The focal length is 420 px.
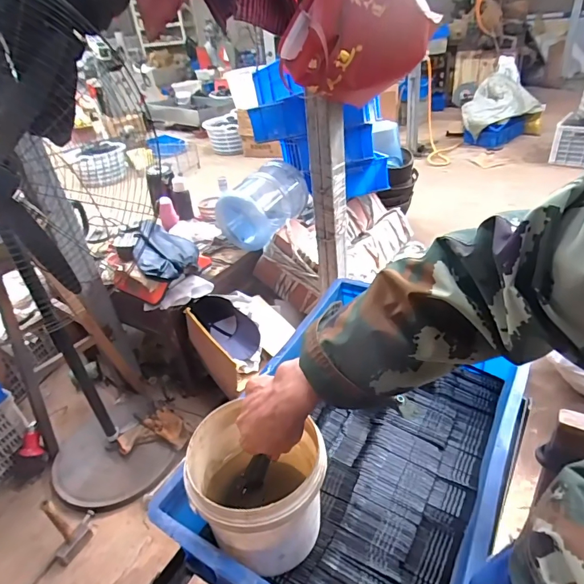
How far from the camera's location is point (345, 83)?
1095 mm

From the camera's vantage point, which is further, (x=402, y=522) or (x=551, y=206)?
(x=402, y=522)

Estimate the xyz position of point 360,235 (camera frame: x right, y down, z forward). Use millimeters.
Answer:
(337, -275, 2042)

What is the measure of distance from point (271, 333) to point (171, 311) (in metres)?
0.386

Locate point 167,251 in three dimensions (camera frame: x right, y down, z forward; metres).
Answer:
(-0.451, -0.146, 1.508)

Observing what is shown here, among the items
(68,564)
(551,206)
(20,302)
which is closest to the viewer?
(551,206)

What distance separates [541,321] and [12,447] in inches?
70.18

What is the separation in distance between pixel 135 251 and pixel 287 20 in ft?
3.056

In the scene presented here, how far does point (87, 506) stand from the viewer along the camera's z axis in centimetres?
137.8

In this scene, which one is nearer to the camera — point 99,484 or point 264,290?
point 99,484

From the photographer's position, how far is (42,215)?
1374mm

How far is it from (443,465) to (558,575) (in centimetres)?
34.5

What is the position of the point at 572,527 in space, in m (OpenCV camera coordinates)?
(0.195, 0.164, 0.289)

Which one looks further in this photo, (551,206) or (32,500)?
(32,500)

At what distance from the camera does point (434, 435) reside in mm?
654

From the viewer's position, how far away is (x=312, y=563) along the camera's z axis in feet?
1.693

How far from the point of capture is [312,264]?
1.711 m

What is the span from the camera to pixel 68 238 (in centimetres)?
144.8

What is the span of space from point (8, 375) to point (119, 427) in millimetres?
657

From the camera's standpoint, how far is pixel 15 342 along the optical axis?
1.471 metres

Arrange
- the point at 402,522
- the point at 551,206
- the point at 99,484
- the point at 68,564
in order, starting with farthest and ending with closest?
the point at 99,484 > the point at 68,564 > the point at 402,522 > the point at 551,206

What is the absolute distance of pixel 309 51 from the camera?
1044 millimetres

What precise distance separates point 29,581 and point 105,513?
0.243 m
